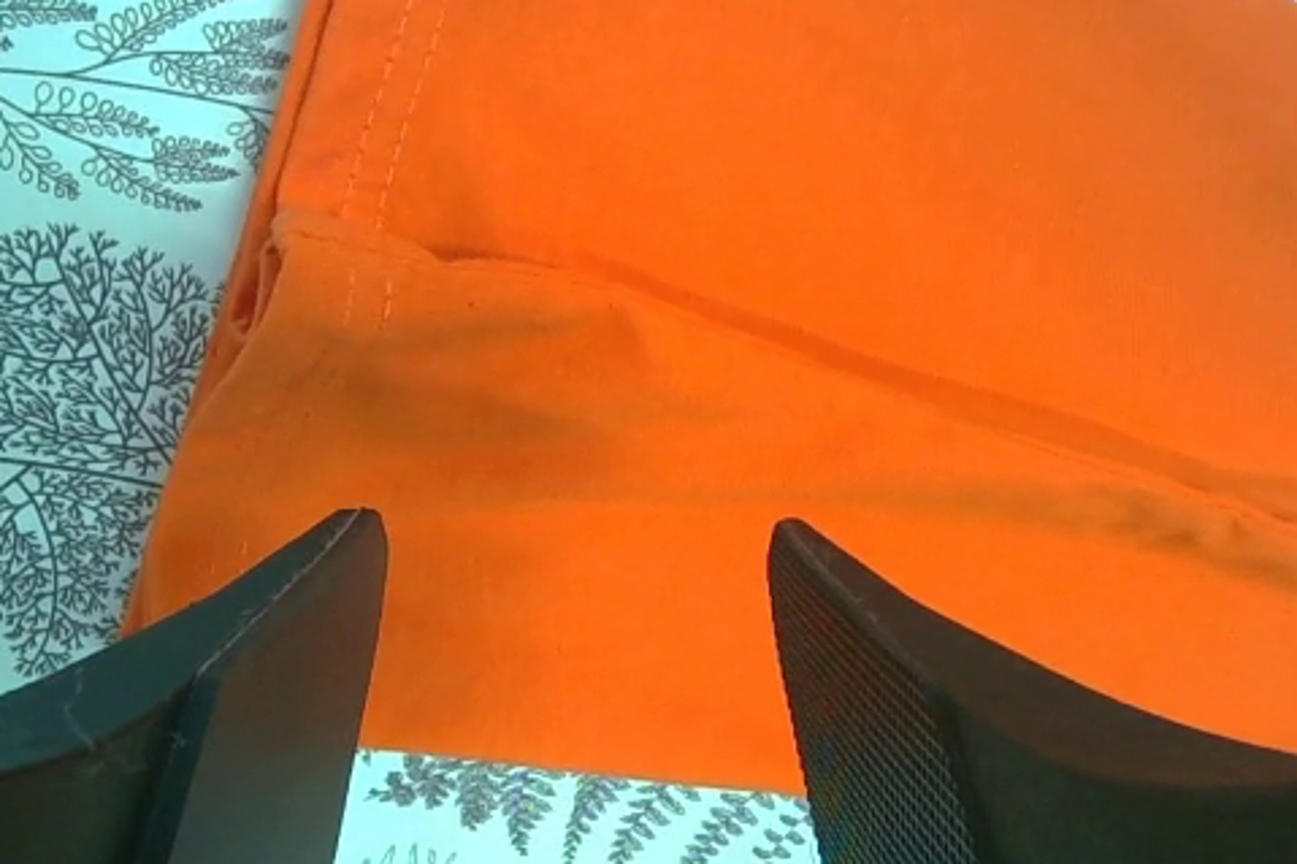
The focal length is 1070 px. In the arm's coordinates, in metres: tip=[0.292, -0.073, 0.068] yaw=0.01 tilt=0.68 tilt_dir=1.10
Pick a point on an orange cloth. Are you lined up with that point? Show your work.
Orange cloth: pixel (770, 150)
Spot straight below the gripper: (481, 443)
Error right in the picture ≈ 0.057 m
Error up in the picture ≈ 0.050 m
Picture right, in the arm's axes = (cos(yaw), sin(yaw)) = (cos(0.01), sin(0.01)) = (1.000, 0.010)
Picture up, in the arm's axes = (-sin(yaw), cos(yaw)) = (-0.010, 1.000)
Move = error right · picture right + error up · picture up = 0.057 · (1.000, 0.010) + 0.050 · (-0.010, 1.000) = (0.057, 0.051) m
Target = tip + move = (0.292, -0.073) + (0.057, 0.051) = (0.349, -0.022) m
Distance to move = √(0.057² + 0.051²) = 0.076 m
Lined up (within 0.02 m)? 0.076 ≥ 0.02, so no
